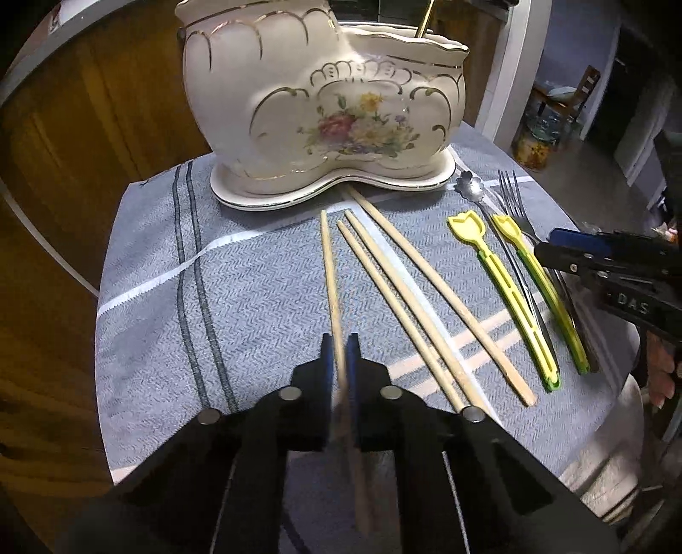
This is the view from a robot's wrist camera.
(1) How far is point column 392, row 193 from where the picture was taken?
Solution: In camera coordinates, point column 392, row 193 has a depth of 18.9 cm.
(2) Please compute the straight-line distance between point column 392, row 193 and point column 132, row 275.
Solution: The distance separating point column 392, row 193 and point column 132, row 275 is roughly 20.5 cm.
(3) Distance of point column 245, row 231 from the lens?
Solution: Relative to the camera, point column 245, row 231 sits at a depth of 16.9 cm.
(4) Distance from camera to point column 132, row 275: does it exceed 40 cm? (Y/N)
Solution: N.
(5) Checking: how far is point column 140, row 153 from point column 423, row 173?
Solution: Point column 140, row 153 and point column 423, row 173 are 49.3 cm apart.
